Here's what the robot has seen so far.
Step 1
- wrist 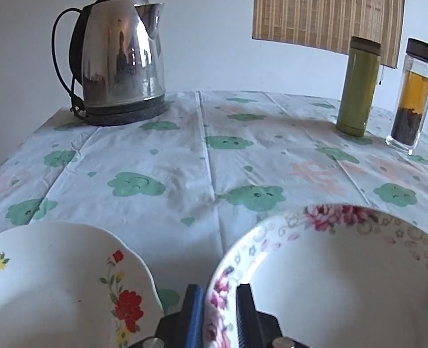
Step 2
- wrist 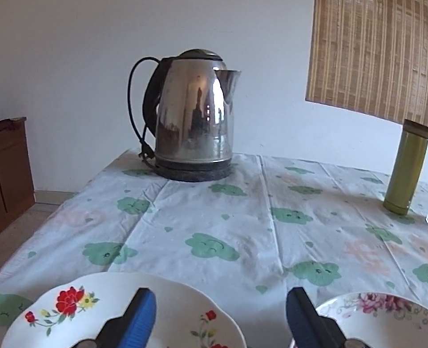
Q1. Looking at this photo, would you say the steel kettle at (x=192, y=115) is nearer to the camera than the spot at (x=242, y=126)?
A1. Yes

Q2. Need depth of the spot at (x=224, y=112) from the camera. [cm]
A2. Approximately 51.0 cm

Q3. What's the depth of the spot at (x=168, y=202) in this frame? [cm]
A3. Approximately 40.8 cm

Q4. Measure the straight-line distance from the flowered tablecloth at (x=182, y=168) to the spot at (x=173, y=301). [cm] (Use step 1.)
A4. Approximately 17.2 cm

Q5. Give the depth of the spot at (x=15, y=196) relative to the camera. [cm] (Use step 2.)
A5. Approximately 176.3 cm

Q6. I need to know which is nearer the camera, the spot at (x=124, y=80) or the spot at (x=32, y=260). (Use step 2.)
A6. The spot at (x=32, y=260)

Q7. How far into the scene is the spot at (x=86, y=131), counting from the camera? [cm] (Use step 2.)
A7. Approximately 183.7 cm

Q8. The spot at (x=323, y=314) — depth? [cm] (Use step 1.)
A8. Approximately 13.7 cm

